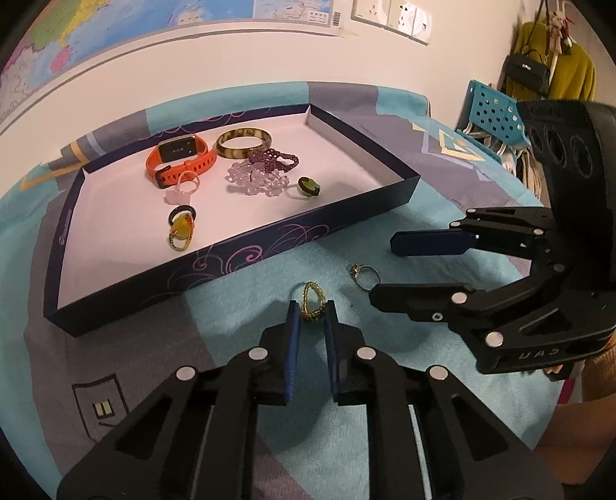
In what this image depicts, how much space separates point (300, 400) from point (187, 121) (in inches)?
13.33

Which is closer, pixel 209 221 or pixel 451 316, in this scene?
pixel 451 316

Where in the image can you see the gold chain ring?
(313, 302)

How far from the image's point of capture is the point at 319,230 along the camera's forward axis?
158mm

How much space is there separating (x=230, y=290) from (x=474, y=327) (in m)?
0.129

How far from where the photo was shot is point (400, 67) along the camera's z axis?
39.0 cm

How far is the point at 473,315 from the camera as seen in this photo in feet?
0.260

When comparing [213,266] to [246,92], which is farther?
[246,92]

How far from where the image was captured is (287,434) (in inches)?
3.42

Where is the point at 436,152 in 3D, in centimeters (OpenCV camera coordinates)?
(19.0, -14.4, 29.8)

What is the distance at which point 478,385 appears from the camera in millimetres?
104

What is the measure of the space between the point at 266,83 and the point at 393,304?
35.6 cm

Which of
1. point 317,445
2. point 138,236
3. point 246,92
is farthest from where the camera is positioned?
point 246,92

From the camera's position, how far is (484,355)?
0.065 meters

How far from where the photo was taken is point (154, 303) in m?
0.117

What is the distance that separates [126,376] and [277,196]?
16.9 centimetres

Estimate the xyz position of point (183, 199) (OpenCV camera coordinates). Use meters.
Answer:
(-0.100, -0.039, 0.166)

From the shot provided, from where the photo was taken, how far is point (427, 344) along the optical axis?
4.83 inches
